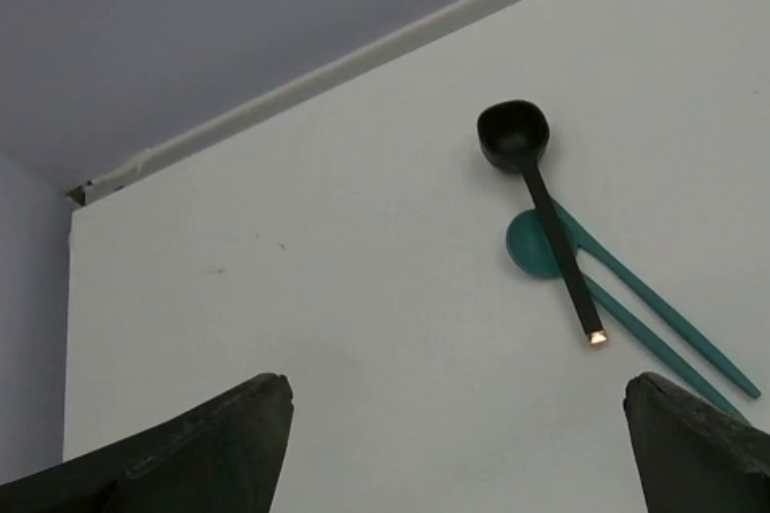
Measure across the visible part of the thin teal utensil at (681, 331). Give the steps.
Actual span ≈ 14.7 cm
Edge pixels: (564, 225), (755, 397)
Span in pixels = √((755 - 564)² + (397 - 225)²) = 257 px
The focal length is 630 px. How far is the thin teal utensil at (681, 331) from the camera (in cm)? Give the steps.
Depth = focal length · actual span / span in pixels = 630 · 14.7 / 257 = 36.0 cm
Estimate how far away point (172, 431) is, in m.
0.103
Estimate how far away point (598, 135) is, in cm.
41.6
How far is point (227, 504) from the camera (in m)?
0.114
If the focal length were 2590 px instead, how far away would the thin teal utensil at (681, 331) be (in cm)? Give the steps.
Depth = focal length · actual span / span in pixels = 2590 · 14.7 / 257 = 148.1 cm
